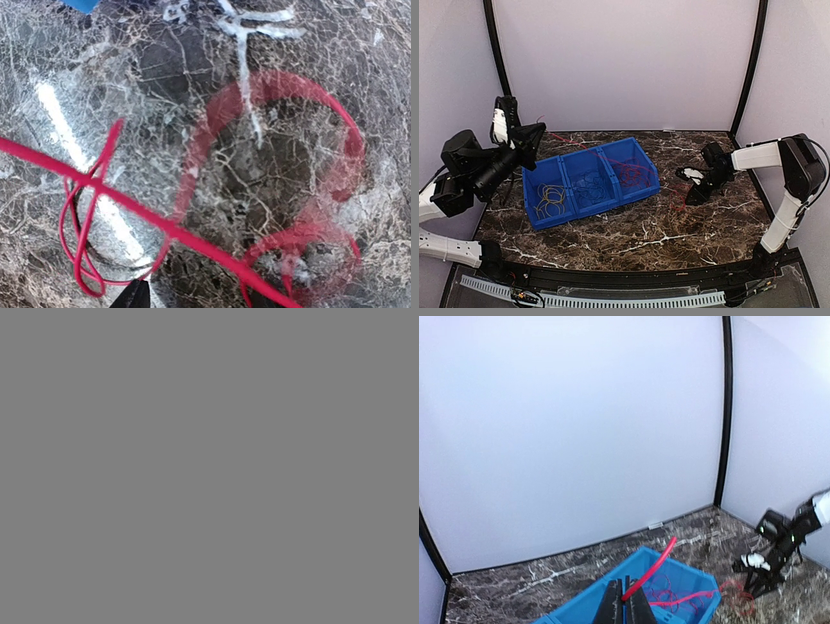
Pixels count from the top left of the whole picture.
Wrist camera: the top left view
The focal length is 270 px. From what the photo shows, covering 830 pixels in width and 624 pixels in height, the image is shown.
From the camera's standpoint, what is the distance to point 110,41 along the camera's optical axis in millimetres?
105

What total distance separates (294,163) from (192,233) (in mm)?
46

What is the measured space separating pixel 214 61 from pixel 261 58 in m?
0.018

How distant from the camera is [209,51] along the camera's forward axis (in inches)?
3.91

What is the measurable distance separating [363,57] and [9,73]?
172mm

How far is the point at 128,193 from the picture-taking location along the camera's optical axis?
0.103m

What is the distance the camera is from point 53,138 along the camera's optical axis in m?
0.109

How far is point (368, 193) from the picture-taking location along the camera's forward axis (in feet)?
0.296

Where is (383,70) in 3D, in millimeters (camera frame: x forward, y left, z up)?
(89, -73, 34)

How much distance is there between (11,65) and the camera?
11.4 centimetres

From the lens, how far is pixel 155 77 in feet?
0.335

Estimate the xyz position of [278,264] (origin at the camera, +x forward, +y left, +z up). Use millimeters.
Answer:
(95, -28, -43)

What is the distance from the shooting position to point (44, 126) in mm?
110
